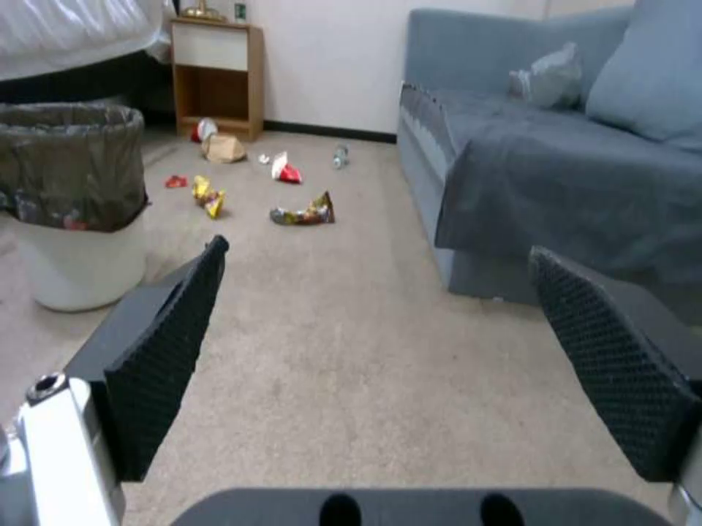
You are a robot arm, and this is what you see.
distance from camera to the trash can @ x=74, y=196? A rough figure will do. Say it as you would aloud.
Fifty-eight centimetres

